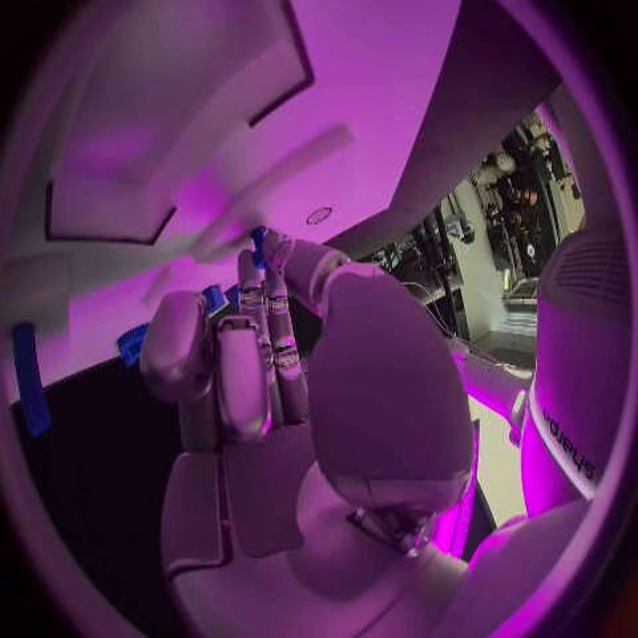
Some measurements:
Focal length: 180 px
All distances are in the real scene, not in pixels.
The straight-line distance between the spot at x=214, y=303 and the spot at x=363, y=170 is 6.1in.
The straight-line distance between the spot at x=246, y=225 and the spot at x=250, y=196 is 0.8in.
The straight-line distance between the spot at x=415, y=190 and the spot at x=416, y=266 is 52.6in.
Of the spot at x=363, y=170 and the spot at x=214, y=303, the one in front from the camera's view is the spot at x=363, y=170.
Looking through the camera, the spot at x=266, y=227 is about 4.4in away.
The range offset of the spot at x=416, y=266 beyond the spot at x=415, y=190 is 43.9in.
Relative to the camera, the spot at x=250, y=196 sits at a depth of 3.1in.
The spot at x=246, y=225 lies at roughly 3.8in from the camera.
